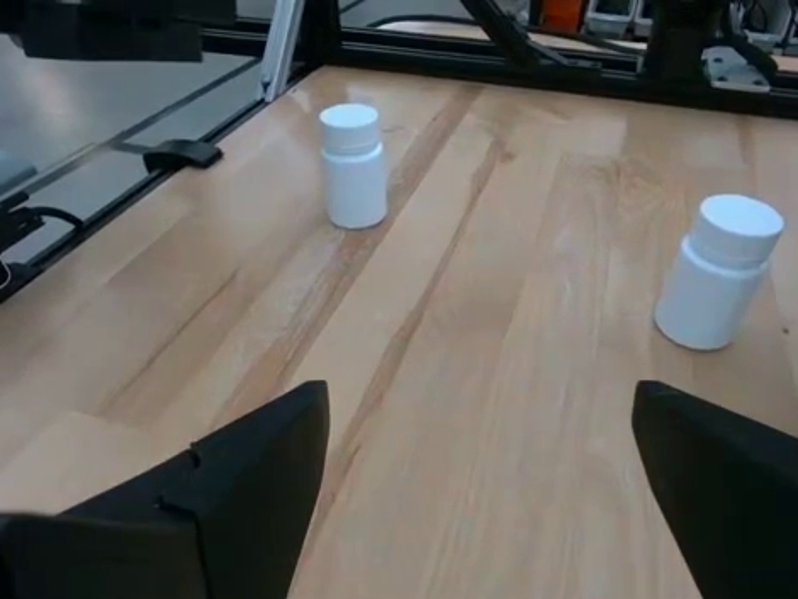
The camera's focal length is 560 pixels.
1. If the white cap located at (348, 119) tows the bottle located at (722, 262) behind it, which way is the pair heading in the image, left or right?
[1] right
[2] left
2
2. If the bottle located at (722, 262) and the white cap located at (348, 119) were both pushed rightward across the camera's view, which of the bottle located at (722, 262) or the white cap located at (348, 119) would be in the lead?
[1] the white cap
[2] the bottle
2
